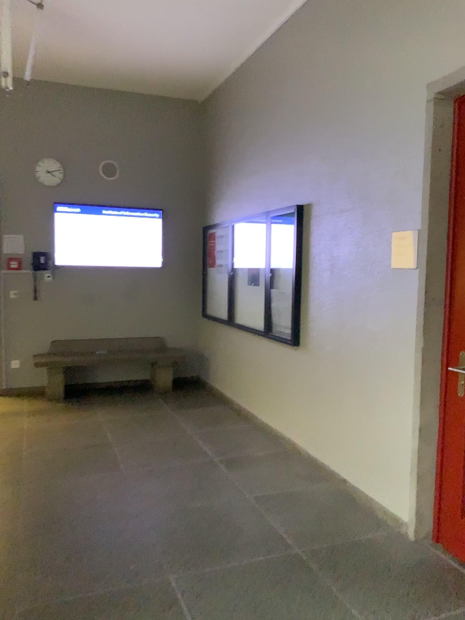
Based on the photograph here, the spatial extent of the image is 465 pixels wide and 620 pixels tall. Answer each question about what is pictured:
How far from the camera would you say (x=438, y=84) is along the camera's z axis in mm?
2584

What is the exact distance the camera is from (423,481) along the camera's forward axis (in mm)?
2799

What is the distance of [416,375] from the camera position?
109 inches

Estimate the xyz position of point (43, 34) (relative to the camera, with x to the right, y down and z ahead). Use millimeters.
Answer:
(-1448, -2074, 3967)

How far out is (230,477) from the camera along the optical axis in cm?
365

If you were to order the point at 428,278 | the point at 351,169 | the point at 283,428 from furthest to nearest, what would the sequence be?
the point at 283,428 → the point at 351,169 → the point at 428,278

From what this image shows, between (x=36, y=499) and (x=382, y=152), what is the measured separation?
303 cm

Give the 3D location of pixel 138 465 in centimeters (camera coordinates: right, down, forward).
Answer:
(-70, 120, 383)

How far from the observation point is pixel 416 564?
8.59 feet

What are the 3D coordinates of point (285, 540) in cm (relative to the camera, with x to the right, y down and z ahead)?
(30, 130, 283)

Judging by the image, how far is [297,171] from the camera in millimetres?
4086

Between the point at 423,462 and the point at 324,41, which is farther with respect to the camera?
the point at 324,41

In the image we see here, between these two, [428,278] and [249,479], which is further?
[249,479]

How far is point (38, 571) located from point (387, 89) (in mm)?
3196

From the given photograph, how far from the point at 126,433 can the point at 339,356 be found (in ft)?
6.82

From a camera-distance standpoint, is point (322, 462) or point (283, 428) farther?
point (283, 428)

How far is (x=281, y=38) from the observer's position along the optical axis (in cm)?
433

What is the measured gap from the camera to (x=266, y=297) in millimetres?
4617

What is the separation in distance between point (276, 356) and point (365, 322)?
4.53 ft

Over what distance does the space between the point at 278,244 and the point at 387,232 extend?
1.46 meters

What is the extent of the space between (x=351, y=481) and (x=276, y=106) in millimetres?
3078

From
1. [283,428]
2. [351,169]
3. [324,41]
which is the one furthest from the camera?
[283,428]

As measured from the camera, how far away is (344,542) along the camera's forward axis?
9.19ft
